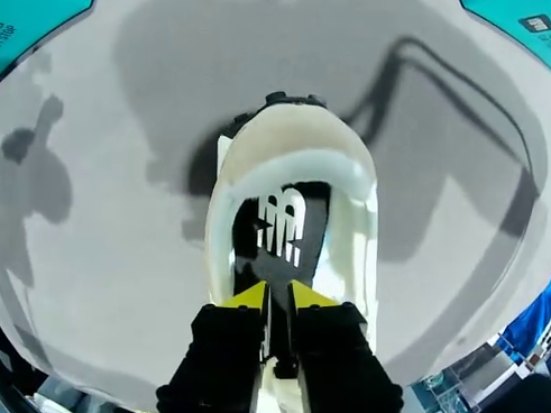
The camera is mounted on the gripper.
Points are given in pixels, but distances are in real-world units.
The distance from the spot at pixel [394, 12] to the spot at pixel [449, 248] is 25 centimeters.
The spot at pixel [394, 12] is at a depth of 14 centimeters.
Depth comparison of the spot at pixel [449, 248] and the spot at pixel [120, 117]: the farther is the spot at pixel [449, 248].
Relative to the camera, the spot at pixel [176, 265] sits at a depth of 19 centimeters.
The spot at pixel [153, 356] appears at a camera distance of 23 centimeters.
